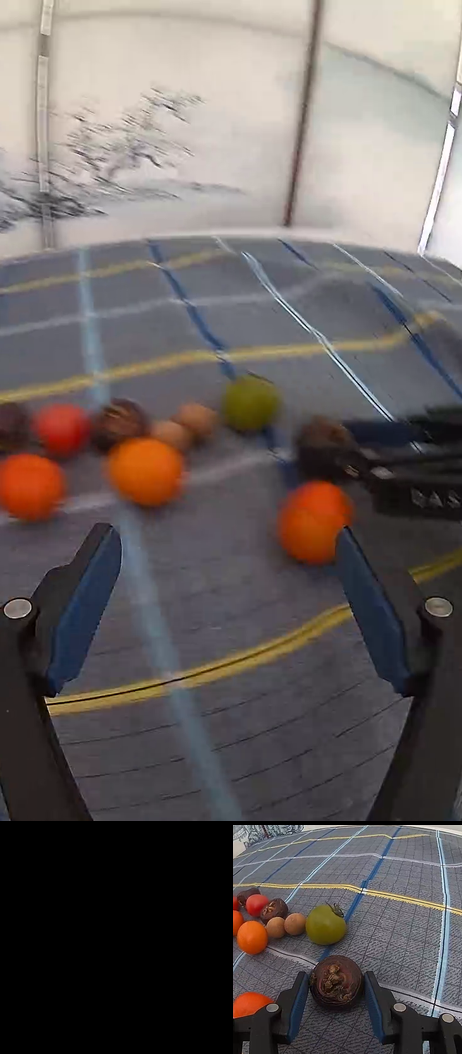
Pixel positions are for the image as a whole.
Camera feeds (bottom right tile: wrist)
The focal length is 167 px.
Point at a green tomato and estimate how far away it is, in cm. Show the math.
Position in the image: (325, 925)
Edges: (320, 904), (329, 944)
Size in pixels = sqrt((329 - 320)^2 + (944 - 904)^2) = 41 px
Actual size: about 3.7 cm
Distance from the camera = focal length * actual size / size in pixels = 167 * 3.7 / 41 = 15.1 cm
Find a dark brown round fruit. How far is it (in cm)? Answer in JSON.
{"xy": [336, 982], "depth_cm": 10.6}
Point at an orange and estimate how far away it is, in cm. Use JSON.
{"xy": [248, 1003], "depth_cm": 9.8}
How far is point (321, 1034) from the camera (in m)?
0.104
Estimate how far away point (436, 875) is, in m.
0.193
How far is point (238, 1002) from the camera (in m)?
0.099
